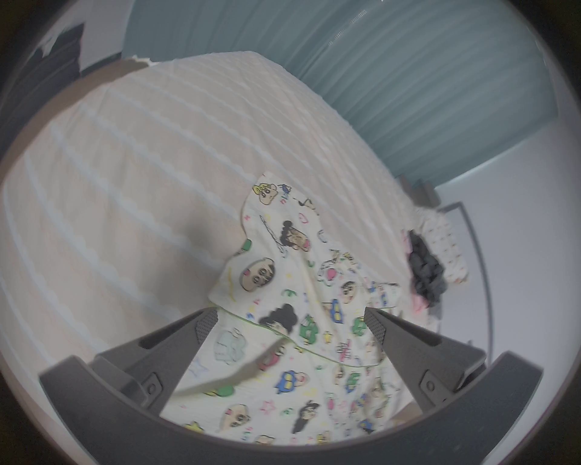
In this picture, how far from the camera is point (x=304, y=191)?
Approximately 32.8 centimetres.
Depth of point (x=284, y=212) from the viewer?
Approximately 27.0 centimetres.
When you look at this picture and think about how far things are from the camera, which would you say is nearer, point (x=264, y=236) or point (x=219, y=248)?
Point (x=219, y=248).
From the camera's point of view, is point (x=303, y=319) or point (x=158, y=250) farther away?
Point (x=303, y=319).
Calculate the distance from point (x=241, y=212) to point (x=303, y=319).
Approximately 18.4 centimetres.
